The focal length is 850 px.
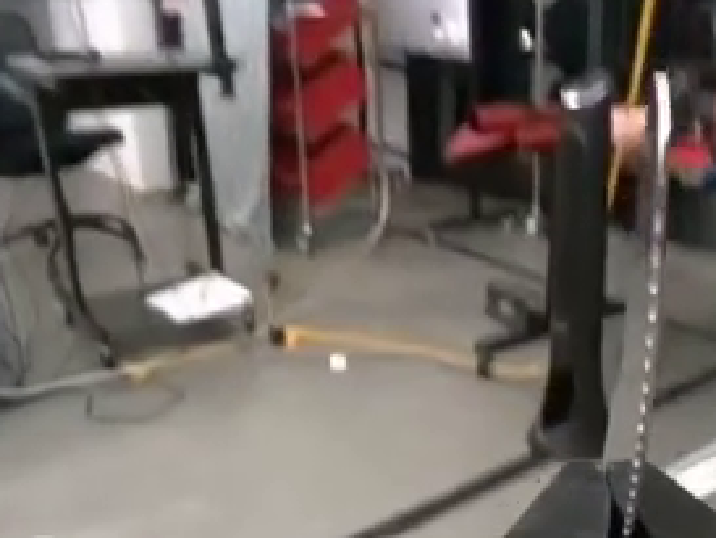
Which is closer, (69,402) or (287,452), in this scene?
(287,452)

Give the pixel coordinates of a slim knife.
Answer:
(643,292)

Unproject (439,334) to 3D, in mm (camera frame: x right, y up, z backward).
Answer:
(309, -246, -3164)

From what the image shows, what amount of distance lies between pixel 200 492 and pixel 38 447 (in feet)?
1.875

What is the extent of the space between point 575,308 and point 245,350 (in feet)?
4.422

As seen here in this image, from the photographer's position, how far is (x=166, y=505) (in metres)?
2.205

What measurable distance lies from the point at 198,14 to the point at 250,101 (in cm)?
94.2

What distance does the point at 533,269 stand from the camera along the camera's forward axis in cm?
384.6

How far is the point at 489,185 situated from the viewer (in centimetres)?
436.8

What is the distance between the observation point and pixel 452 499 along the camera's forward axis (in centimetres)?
211.8

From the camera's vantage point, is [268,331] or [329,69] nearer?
[268,331]

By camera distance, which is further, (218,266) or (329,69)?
(329,69)

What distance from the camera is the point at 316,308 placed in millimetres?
3511

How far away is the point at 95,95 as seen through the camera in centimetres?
296.8

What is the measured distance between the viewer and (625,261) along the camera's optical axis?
12.296ft

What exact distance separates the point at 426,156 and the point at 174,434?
7.959 feet

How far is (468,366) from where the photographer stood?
9.530 feet

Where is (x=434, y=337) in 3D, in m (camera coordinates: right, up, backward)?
(0.289, -0.256, -3.166)
